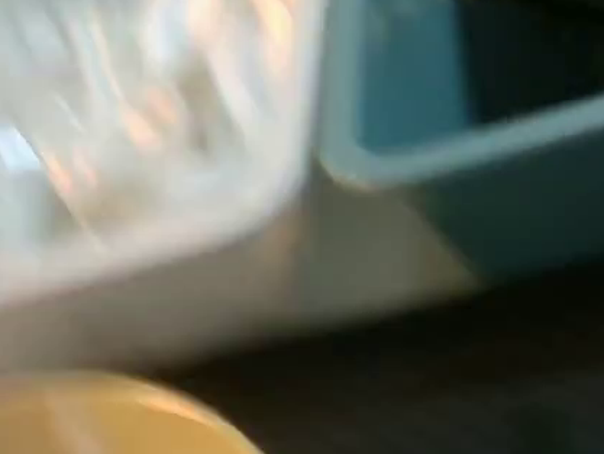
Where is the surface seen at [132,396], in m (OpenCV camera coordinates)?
(-0.049, 0.049, 0.376)

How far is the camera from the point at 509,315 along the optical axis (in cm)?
45.4

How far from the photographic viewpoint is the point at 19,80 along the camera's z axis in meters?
0.574

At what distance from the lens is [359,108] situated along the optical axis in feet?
1.436

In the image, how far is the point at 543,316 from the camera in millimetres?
448

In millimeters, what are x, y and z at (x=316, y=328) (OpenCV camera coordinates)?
(5, 37, 483)

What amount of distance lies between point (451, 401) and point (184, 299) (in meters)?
0.111

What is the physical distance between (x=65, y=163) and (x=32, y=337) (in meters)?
0.068

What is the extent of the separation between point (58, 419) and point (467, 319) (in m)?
0.149

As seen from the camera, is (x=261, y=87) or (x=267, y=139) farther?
(x=261, y=87)

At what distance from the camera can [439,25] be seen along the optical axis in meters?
0.565

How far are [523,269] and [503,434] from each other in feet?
0.247

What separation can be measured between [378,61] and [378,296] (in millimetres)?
86

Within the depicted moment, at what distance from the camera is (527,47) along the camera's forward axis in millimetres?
546

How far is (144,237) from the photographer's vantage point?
0.439 metres

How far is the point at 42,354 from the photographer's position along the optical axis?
0.510 m

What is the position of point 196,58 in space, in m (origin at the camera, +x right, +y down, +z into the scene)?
(-0.043, -0.069, 0.543)

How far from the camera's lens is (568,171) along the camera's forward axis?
0.423 metres

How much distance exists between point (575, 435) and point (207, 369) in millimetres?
145
